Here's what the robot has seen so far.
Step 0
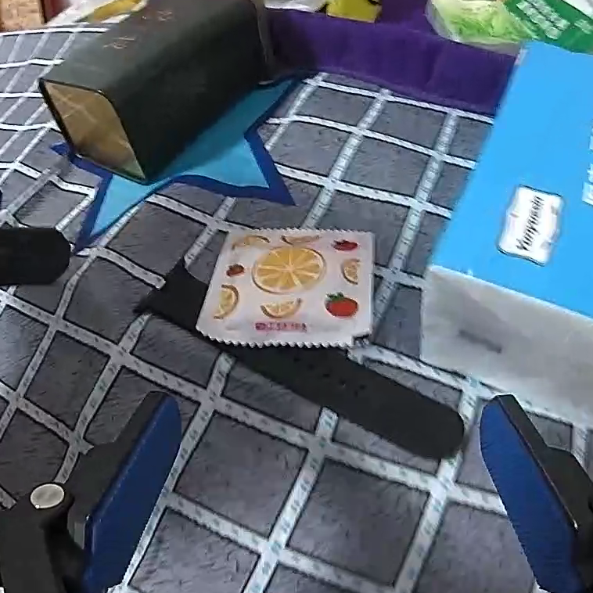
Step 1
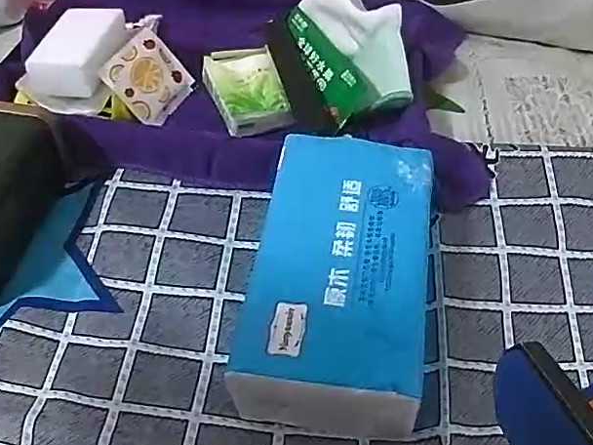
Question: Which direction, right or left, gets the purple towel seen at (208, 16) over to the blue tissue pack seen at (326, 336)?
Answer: Right.

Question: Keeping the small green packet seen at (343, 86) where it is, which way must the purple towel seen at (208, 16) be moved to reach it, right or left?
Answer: Right.

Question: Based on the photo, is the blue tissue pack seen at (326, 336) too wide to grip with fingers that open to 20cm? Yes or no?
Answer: No.

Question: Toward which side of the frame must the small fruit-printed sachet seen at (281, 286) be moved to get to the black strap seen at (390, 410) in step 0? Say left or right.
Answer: Right.

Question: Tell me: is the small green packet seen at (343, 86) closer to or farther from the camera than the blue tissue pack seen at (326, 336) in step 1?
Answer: Farther.

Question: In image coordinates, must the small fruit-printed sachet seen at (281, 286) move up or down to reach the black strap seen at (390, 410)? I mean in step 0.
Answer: Down.

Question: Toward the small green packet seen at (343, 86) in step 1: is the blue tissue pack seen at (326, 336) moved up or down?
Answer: Up.

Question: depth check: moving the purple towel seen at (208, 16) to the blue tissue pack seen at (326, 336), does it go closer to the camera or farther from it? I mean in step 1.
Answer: Closer.

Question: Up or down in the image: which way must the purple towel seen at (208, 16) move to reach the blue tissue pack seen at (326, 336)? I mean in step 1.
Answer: Down.

